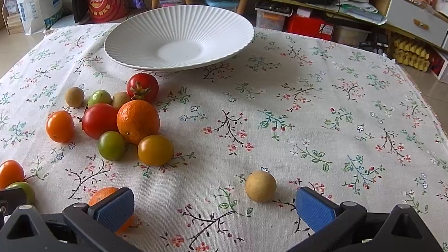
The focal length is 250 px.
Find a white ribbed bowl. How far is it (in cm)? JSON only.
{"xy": [174, 38], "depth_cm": 37.4}
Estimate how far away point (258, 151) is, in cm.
24.2
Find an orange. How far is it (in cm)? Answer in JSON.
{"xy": [137, 118], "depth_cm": 21.6}
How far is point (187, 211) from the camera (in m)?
0.195
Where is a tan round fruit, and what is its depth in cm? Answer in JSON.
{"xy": [260, 185], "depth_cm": 19.2}
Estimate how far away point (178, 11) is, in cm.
39.2
